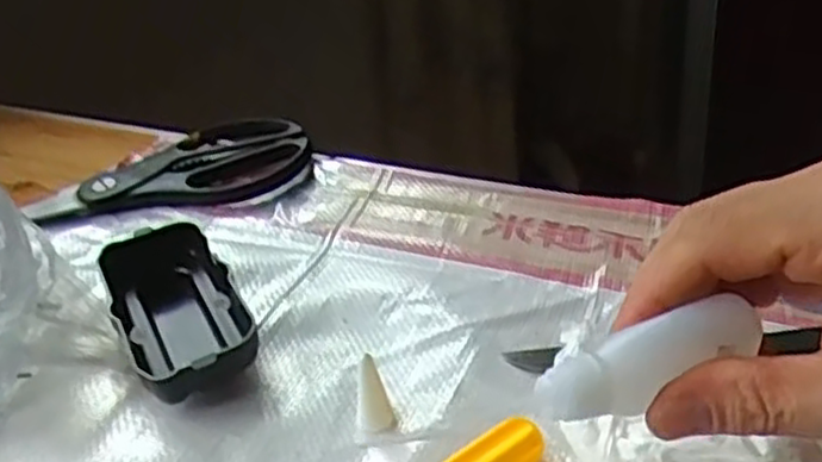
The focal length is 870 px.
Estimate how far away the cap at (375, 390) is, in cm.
33.9
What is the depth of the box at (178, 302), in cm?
39.8
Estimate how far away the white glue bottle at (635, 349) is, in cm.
24.5
